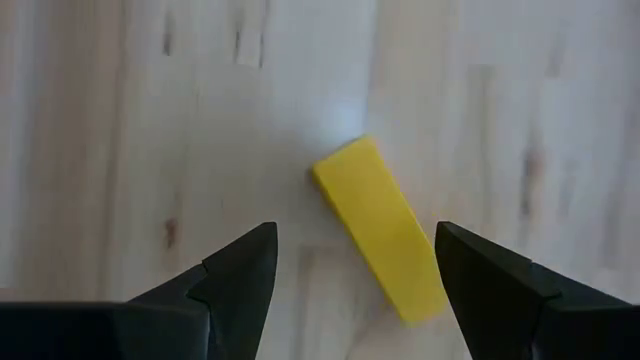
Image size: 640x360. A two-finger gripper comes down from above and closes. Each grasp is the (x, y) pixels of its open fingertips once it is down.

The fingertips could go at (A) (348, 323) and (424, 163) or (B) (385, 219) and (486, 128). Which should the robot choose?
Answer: A

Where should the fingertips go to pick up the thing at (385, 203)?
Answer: [[332, 261], [428, 200]]

